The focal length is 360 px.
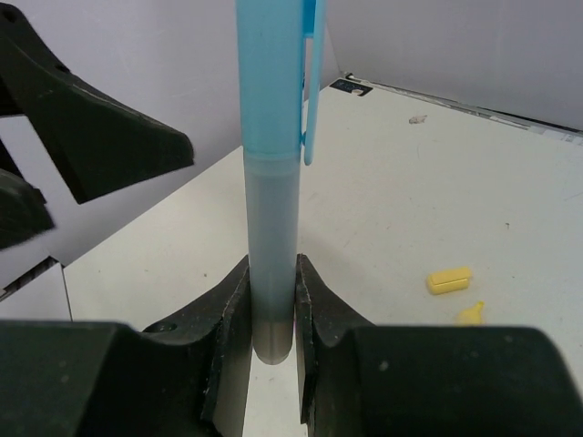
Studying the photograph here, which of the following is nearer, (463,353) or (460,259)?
(463,353)

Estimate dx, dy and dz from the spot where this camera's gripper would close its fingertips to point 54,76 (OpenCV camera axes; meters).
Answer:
(-0.102, -0.084, 0.011)

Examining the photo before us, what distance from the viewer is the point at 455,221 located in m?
0.452

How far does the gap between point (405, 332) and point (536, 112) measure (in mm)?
652

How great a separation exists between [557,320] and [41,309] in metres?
0.726

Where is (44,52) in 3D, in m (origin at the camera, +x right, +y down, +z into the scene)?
(-0.119, -0.083, 0.170)

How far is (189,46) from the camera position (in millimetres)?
647

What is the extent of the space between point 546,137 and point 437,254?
0.834 feet

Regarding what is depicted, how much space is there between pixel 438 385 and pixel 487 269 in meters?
0.421

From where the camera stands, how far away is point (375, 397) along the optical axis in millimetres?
30

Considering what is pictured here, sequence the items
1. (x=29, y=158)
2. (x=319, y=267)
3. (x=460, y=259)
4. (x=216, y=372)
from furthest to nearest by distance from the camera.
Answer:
(x=29, y=158)
(x=319, y=267)
(x=460, y=259)
(x=216, y=372)

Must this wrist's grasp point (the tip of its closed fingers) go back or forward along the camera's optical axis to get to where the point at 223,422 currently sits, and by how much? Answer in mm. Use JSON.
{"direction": "back", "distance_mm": 73}

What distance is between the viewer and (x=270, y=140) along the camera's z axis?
81 millimetres

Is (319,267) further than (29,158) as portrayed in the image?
No

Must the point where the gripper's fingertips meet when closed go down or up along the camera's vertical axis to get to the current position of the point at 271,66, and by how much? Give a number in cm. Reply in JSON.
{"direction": "up", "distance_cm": 4.9}

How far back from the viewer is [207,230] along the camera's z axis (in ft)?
1.966

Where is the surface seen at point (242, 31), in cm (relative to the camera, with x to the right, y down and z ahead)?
(-1.0, -3.9, 7.1)

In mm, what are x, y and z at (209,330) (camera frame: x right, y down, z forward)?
(-16, 21, 70)

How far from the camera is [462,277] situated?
0.382 m

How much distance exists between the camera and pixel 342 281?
447 millimetres

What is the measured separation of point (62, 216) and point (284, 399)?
21.73 inches

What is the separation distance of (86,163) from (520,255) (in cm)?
42.4

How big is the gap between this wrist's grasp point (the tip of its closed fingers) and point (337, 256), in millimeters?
335

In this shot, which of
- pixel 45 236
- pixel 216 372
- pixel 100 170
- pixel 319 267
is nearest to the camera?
pixel 216 372

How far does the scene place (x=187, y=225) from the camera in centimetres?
62.7

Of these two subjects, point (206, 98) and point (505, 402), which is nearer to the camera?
point (505, 402)

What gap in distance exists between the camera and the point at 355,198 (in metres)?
0.537
